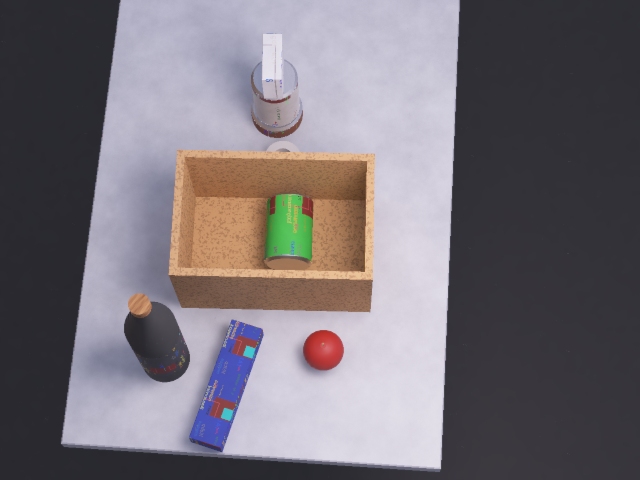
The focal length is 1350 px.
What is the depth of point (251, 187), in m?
2.162
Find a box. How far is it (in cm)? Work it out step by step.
Position in the image: (272, 66)
Edges: (273, 34), (273, 98)
Apparent span = 98 − 34 = 64 px
Actual span ≈ 9.9 cm
Depth = focal length × actual span ÷ apparent span = 1350 × 9.9 ÷ 64 = 208.8 cm
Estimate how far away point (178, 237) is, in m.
2.008
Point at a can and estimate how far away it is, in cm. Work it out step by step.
Position in the image: (289, 231)
Edges: (266, 230), (312, 231)
Apparent span = √((312 − 266)² + (231 − 230)²) = 46 px
Actual span ≈ 7.2 cm
Depth = focal length × actual span ÷ apparent span = 1350 × 7.2 ÷ 46 = 211.3 cm
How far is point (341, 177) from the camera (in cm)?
211.0
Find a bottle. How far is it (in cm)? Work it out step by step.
Position in the image: (156, 339)
Edges: (132, 348), (178, 325)
Apparent span = √((178 − 132)² + (348 − 325)²) = 51 px
Actual span ≈ 7.2 cm
Depth = focal length × actual span ÷ apparent span = 1350 × 7.2 ÷ 51 = 190.6 cm
